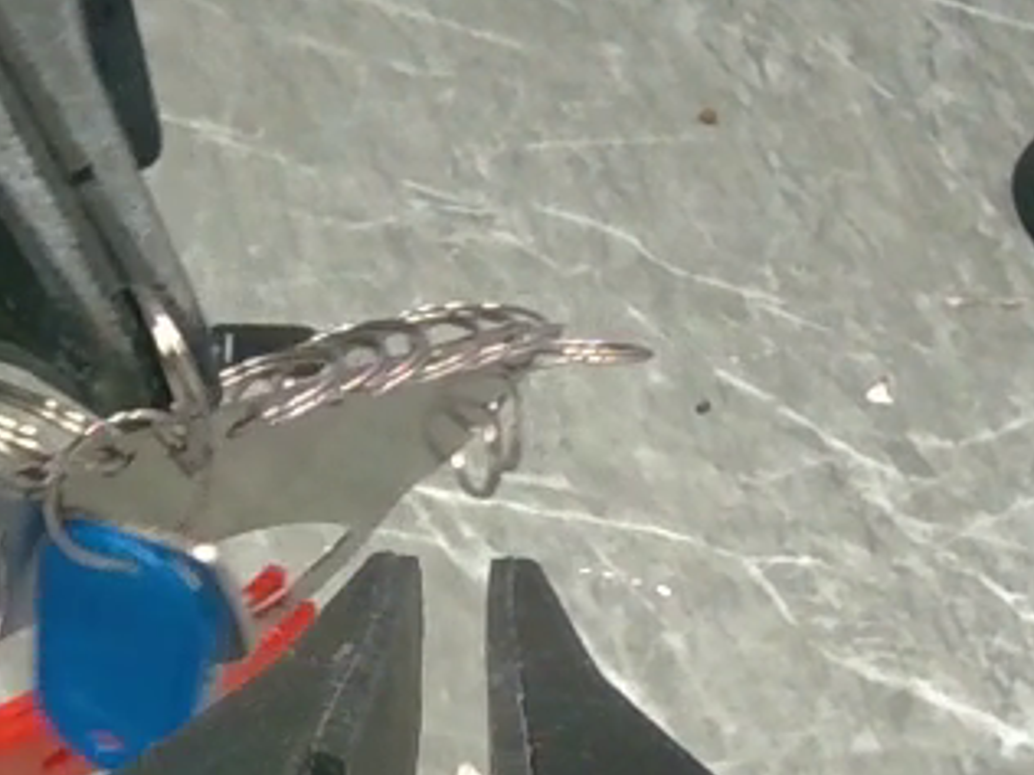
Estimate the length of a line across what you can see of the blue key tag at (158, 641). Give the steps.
Actual span ≈ 2.1 cm
Edge pixels: (36, 645), (235, 640)
Apparent span = sqrt((235 - 36)^2 + (645 - 640)^2) = 199 px
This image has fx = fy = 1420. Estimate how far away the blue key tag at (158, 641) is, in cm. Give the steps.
Distance from the camera = focal length * actual span / apparent span = 1420 * 2.1 / 199 = 15.0 cm
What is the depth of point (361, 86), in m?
0.616
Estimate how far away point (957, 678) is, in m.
0.516
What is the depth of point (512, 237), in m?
0.586
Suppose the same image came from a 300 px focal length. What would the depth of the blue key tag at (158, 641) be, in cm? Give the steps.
Distance from the camera = focal length * actual span / apparent span = 300 * 2.1 / 199 = 3.2 cm
